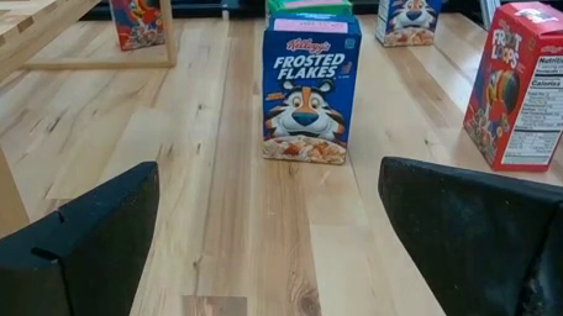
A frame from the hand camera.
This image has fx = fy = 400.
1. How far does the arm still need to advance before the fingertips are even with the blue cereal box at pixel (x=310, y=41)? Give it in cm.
Around 21.7 cm to go.
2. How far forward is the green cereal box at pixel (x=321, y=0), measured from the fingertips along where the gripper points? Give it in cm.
About 28.5 cm, forward only.
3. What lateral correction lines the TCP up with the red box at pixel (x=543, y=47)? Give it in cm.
Best guess: 21.9 cm right.
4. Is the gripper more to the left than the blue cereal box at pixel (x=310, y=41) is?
yes
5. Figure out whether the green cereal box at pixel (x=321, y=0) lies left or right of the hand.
The green cereal box at pixel (x=321, y=0)? right.
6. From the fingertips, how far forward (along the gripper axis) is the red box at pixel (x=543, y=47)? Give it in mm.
193 mm in the pointing direction.
